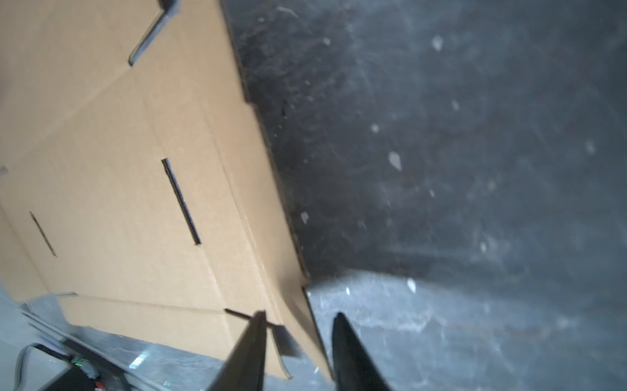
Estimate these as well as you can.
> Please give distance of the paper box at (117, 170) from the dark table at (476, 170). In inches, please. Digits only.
8.3
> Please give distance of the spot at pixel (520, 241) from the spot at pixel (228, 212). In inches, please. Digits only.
5.2
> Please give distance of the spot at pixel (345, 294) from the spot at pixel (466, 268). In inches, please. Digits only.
2.3
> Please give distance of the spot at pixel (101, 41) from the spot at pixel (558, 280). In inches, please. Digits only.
9.5
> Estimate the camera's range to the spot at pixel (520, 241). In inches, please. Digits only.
3.4
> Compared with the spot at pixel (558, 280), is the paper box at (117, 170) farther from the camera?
Yes.
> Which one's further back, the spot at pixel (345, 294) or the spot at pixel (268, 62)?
spot at pixel (345, 294)
